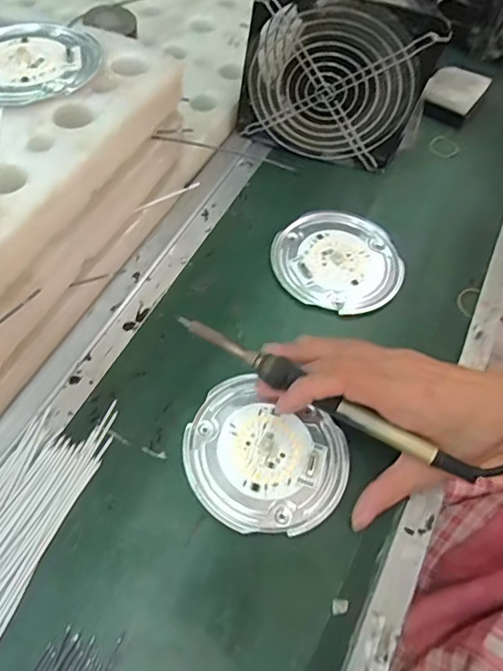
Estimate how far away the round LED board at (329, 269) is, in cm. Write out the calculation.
Edges: (270, 262), (404, 263)
Real size ≈ 11.4 cm
Size in pixels = √((404 - 270)² + (263 - 262)²) = 134 px
Focal length ≈ 500 px
Depth = focal length × real size / size in pixels = 500 × 11.4 / 134 = 42.5 cm
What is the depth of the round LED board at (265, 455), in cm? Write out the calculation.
Edges: (181, 457), (350, 457)
Real size ≈ 11.2 cm
Size in pixels = 350 - 181 = 169 px
Depth = focal length × real size / size in pixels = 500 × 11.2 / 169 = 33.1 cm
